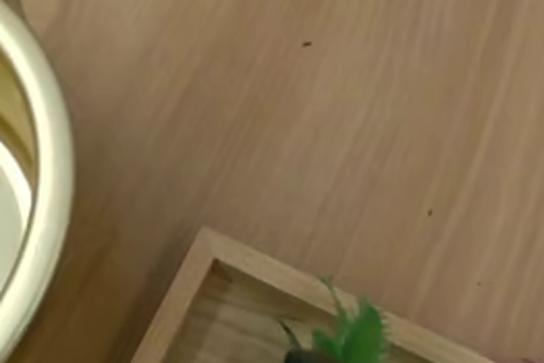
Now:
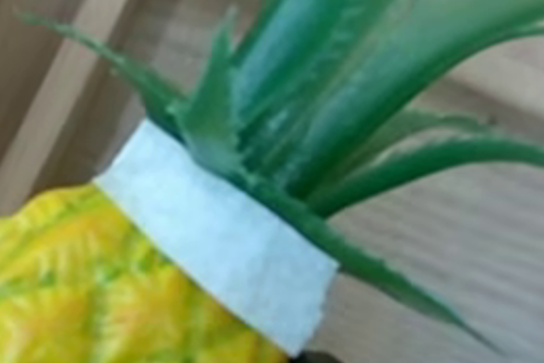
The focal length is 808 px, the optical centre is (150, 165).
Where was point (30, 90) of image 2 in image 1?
[120, 348]
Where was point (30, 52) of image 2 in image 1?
[121, 321]
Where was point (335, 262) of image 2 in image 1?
out of view
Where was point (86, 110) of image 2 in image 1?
out of view
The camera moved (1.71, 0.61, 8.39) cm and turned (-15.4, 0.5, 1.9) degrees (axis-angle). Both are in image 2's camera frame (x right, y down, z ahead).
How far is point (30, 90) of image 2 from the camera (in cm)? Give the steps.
In image 1: (120, 348)
Lens distortion: small
Corrected for the turn = (120, 348) rotated by (15.4, -0.5, -1.9) degrees = (116, 129)
Disparity in x = 116 − 30 = 86 px
Pixels from centre = 116 − 150 = -34 px
Depth = (focal length × move right − pixels from centre × move ahead) / disparity = (808 × 1.71 − (-34) × 8.39) / 86 = (1381.68 − (-285.26)) / 86 = 1666.94 / 86 = 19.4 cm
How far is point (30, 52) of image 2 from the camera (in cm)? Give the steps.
In image 1: (121, 321)
Lens distortion: small
Corrected for the turn = (121, 321) rotated by (15.4, -0.5, -1.9) degrees = (116, 103)
Disparity in x = 116 − 30 = 86 px
Pixels from centre = 116 − 150 = -34 px
Depth = (focal length × move right − pixels from centre × move ahead) / disparity = (808 × 1.71 − (-34) × 8.39) / 86 = (1381.68 − (-285.26)) / 86 = 1666.94 / 86 = 19.4 cm
